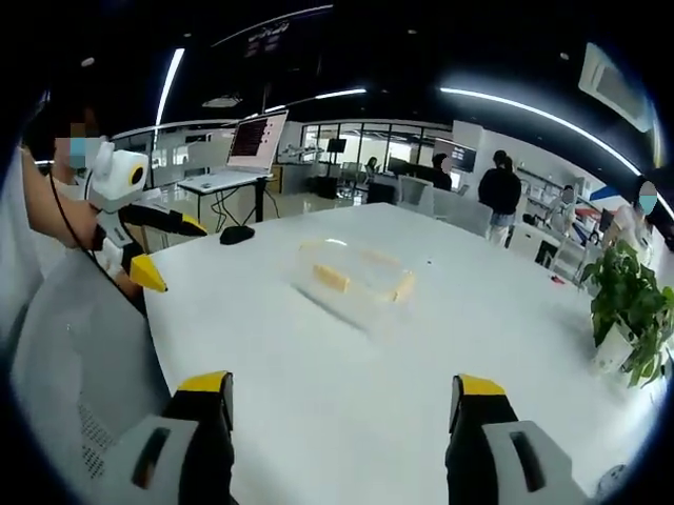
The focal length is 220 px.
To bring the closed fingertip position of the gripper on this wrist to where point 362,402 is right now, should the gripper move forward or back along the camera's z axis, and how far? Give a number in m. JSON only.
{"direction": "forward", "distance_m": 0.079}

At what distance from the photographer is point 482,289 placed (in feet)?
1.437

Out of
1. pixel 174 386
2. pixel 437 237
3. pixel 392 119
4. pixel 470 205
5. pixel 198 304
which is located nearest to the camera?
pixel 174 386

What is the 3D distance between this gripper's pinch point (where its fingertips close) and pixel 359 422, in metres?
0.116

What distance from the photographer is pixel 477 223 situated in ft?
3.400

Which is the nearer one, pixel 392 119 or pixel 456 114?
pixel 456 114

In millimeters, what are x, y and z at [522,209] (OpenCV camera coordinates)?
(2422, -781, 2115)

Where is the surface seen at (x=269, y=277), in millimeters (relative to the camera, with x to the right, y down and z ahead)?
(-133, 16, 403)

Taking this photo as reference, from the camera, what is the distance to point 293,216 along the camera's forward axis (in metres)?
0.762

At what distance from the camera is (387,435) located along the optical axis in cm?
17.2

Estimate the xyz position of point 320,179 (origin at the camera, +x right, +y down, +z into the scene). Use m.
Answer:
(-0.457, -2.141, 4.989)

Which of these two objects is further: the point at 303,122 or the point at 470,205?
the point at 303,122

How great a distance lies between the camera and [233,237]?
0.516 m

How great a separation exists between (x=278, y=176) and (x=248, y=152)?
4544 mm

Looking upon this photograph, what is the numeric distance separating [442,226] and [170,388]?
1010 mm

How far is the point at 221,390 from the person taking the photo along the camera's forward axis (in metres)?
0.077

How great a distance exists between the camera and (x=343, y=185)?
17.185ft

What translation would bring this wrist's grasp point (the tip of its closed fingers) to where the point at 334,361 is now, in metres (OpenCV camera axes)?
(-0.018, 0.058, 0.127)

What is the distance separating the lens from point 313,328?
301mm

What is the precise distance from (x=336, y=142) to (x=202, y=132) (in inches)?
133.40

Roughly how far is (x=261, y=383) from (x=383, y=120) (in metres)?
6.023

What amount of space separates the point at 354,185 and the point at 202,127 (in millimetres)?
4217

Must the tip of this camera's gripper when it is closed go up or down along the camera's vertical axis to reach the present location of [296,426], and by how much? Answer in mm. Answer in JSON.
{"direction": "down", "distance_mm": 99}

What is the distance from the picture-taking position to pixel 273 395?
20.2cm

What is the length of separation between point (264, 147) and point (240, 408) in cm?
76.6

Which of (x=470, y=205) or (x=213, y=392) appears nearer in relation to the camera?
(x=213, y=392)

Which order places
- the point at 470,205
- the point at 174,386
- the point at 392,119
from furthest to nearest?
the point at 392,119, the point at 470,205, the point at 174,386
